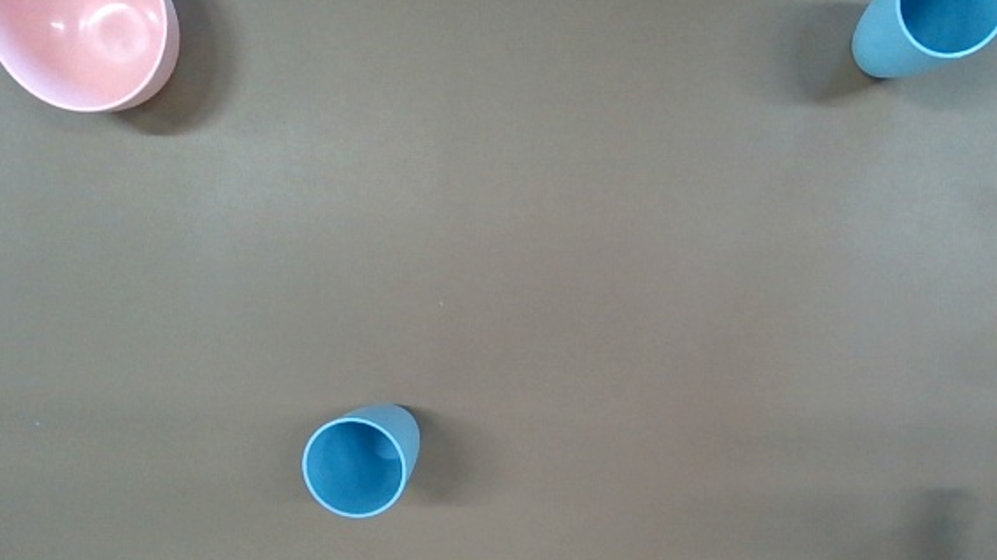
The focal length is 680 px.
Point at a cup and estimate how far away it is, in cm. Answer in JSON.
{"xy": [360, 457], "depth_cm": 58.6}
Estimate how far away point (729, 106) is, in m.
0.57
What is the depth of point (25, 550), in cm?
63.7
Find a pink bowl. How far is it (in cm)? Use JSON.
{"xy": [88, 18], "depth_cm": 54.0}
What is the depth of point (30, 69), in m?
0.52
